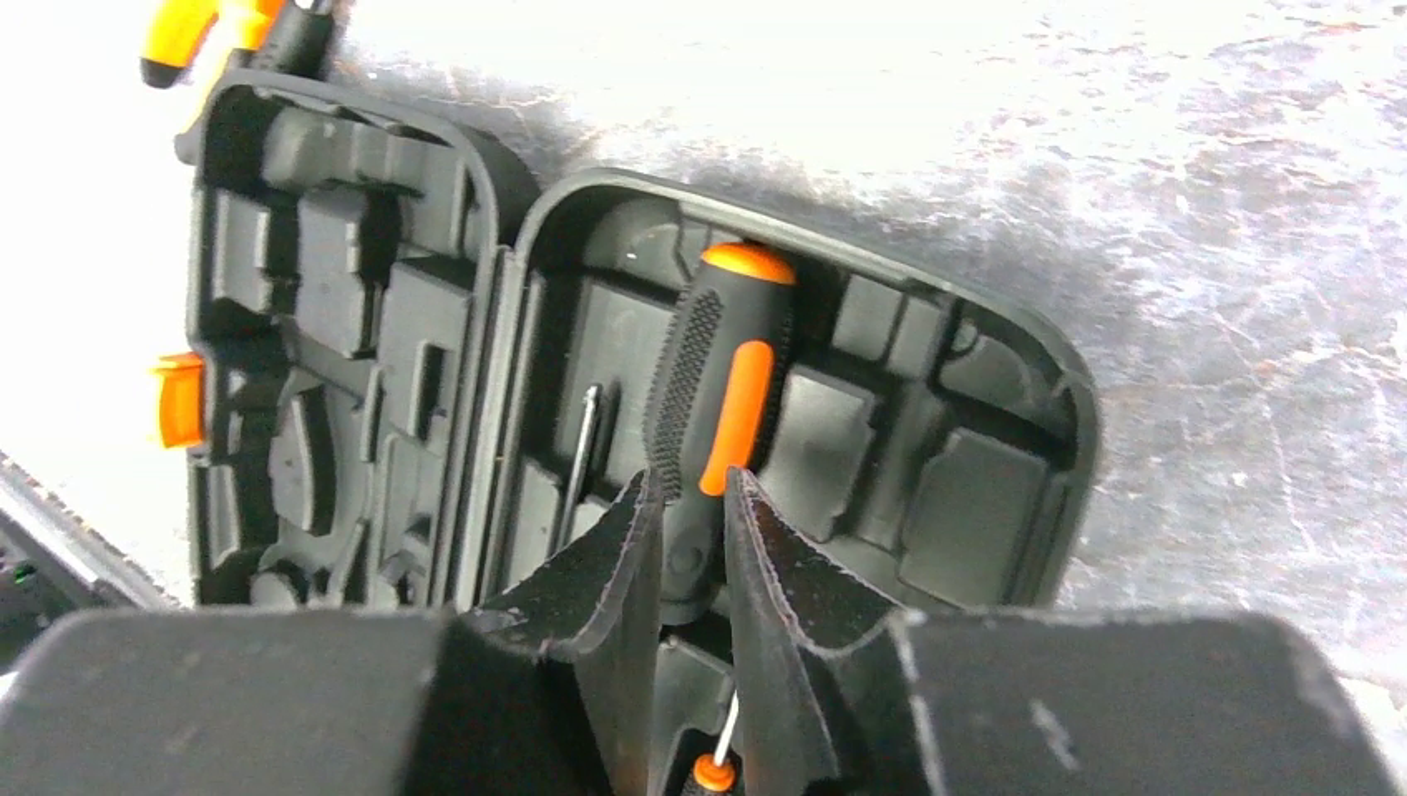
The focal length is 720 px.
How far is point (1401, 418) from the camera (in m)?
0.133
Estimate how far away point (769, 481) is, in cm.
17.3
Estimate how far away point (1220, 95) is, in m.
0.137
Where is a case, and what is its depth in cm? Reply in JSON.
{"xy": [422, 297], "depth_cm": 21.5}
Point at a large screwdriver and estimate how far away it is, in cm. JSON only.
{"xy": [715, 390], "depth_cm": 16.7}
